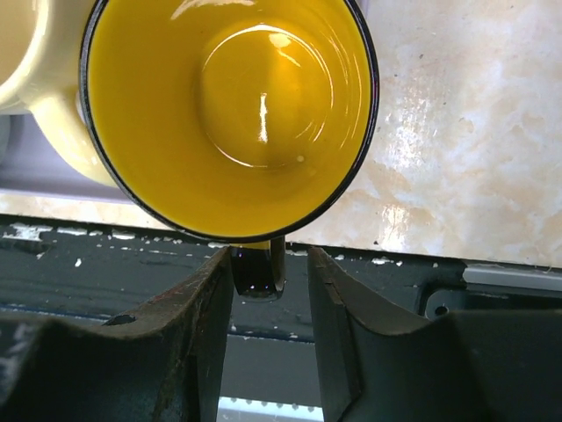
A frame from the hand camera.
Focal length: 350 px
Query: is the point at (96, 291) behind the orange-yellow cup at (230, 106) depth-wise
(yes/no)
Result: Yes
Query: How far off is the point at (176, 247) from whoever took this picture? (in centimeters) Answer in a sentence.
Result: Measured from the camera, the point at (176, 247) is 21 cm away.
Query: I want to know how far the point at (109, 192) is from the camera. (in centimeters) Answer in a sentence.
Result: The range from the camera to the point at (109, 192) is 20 cm.
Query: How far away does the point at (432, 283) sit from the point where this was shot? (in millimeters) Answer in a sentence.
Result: From where the picture was taken, the point at (432, 283) is about 204 mm away.
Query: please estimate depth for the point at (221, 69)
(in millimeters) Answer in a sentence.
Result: The range from the camera to the point at (221, 69) is 163 mm.
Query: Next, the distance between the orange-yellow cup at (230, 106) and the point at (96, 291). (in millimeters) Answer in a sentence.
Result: The orange-yellow cup at (230, 106) and the point at (96, 291) sit about 153 mm from each other.
